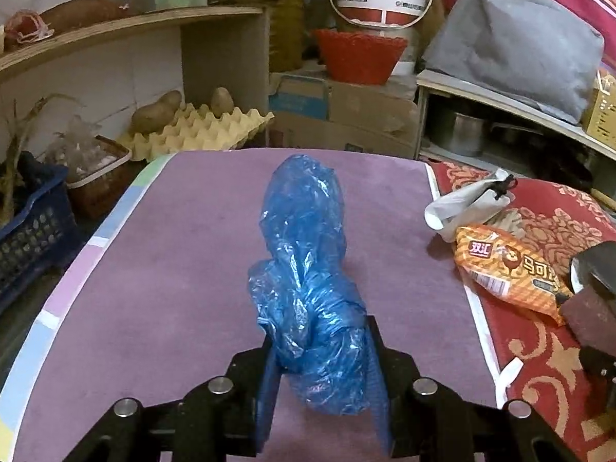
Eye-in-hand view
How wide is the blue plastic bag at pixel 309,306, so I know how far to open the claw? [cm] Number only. 3.9
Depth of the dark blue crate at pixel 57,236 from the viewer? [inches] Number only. 12.4
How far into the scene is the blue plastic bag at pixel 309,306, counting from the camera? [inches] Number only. 4.5
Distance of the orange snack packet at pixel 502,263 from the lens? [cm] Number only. 22.2
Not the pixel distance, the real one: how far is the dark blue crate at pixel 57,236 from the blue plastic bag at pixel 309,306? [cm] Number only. 40.3
